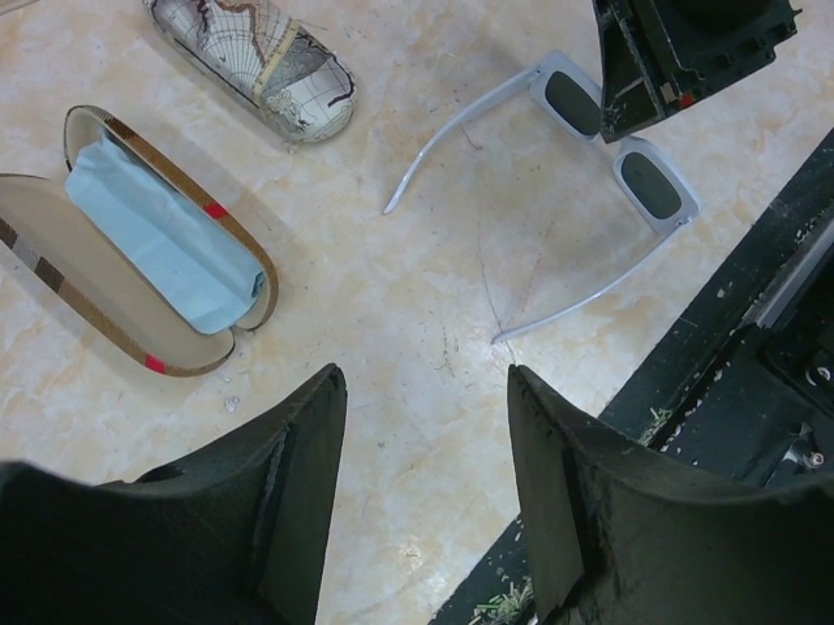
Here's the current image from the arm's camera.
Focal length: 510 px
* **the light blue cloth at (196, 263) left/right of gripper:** left
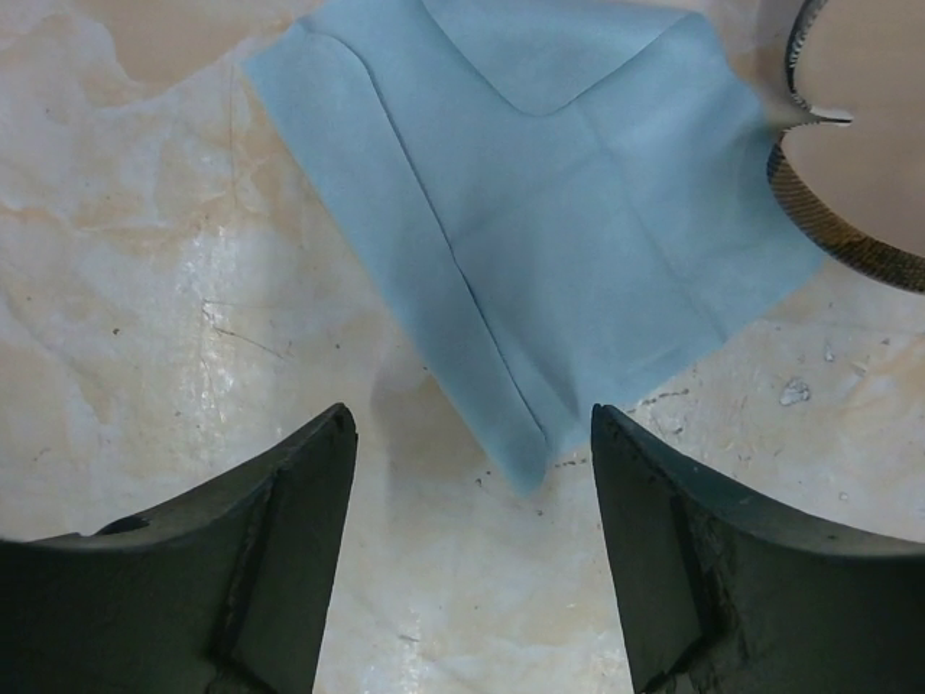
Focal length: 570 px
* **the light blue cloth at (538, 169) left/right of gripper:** right
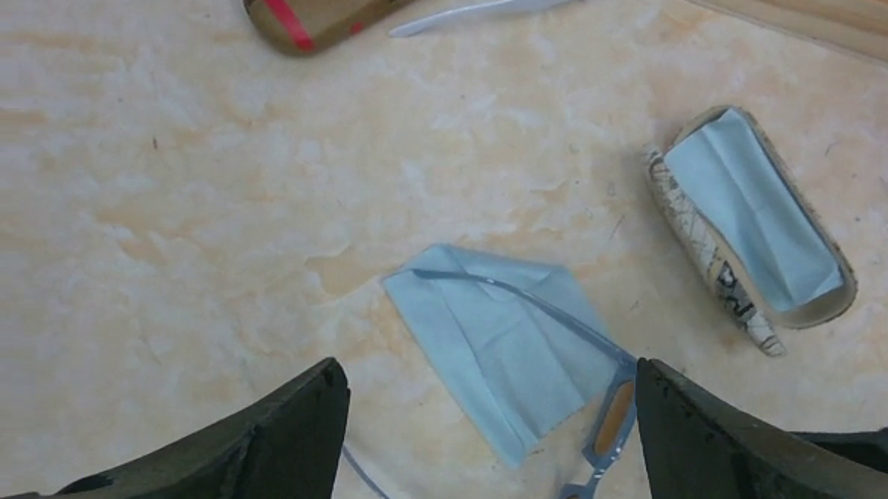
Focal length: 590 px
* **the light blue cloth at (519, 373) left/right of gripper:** right
